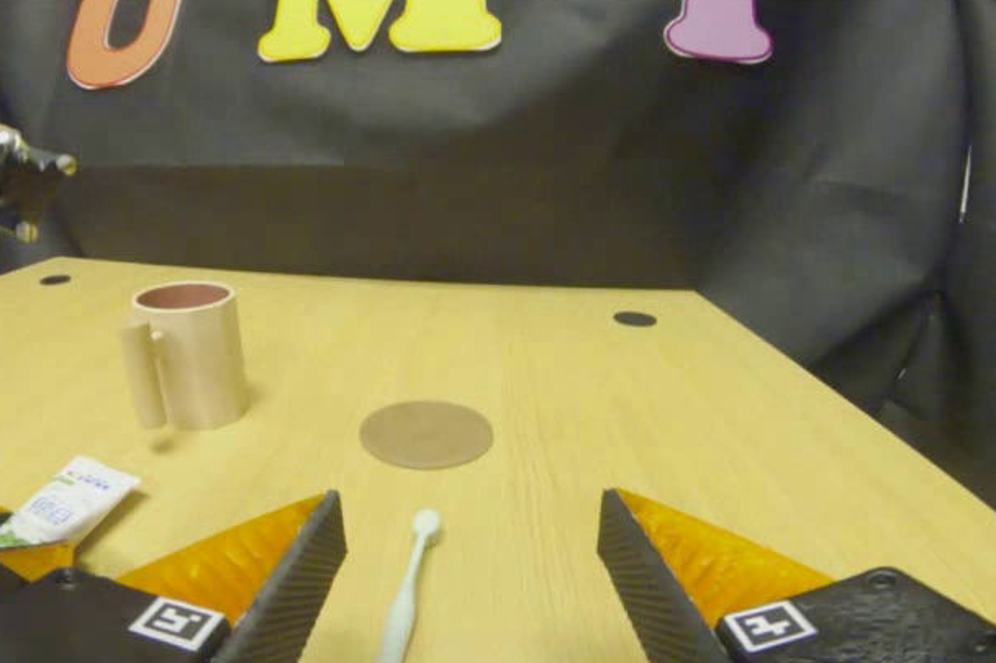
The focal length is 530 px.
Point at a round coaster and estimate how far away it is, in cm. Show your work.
Location: (428, 436)
Edges: (359, 435), (492, 435)
Size in the image = 492 - 359 = 133 px
Real size ~ 8.5 cm
Depth = focal length * real size / size in the image = 530 * 8.5 / 133 = 33.9 cm
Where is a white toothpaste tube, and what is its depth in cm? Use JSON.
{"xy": [77, 498], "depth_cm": 18.5}
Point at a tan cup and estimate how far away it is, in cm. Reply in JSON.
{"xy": [181, 329], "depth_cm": 27.7}
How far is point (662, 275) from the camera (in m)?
0.71
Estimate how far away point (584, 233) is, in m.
0.69
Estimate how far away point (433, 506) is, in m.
0.25
